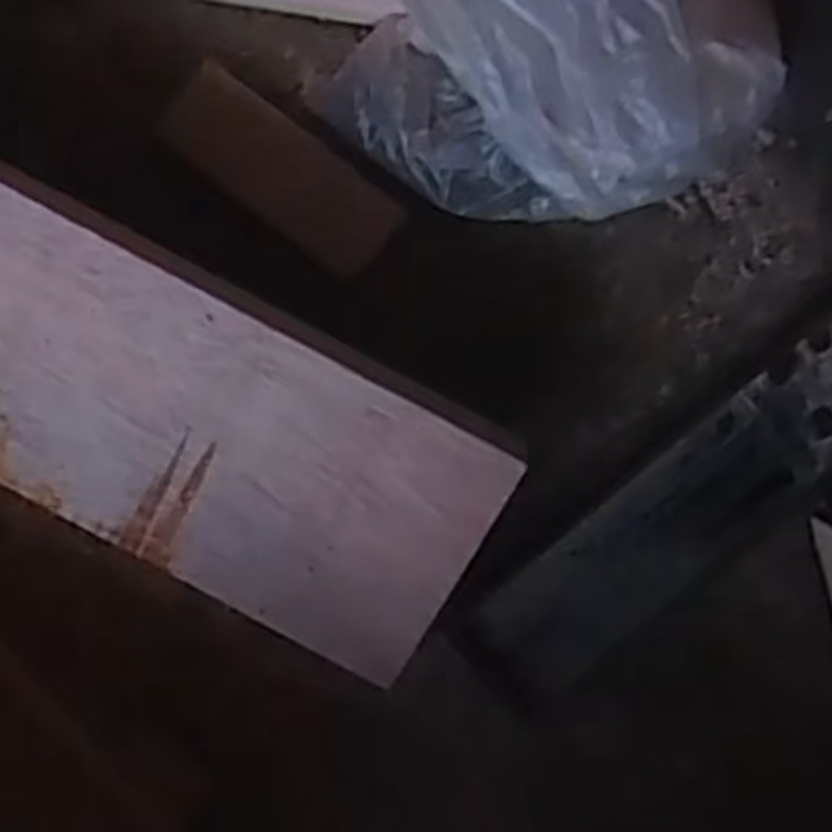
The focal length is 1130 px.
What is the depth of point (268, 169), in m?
0.347
